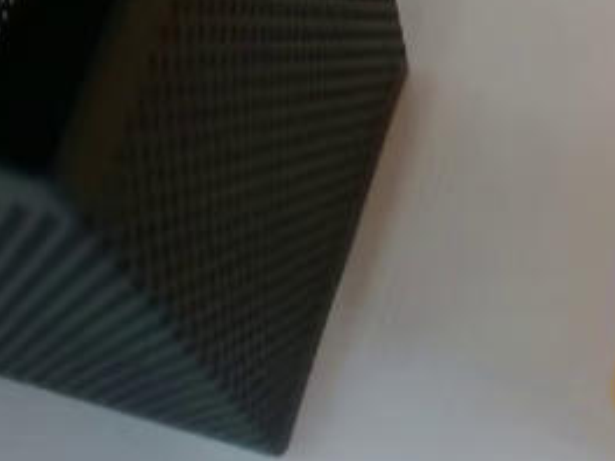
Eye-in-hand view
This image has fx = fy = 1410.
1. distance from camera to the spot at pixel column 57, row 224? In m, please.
I'd estimate 0.128 meters.
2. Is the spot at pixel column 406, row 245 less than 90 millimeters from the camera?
no
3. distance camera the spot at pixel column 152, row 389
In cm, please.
I'd say 19.6 centimeters.
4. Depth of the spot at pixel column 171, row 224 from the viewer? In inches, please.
It's about 5.7 inches away.
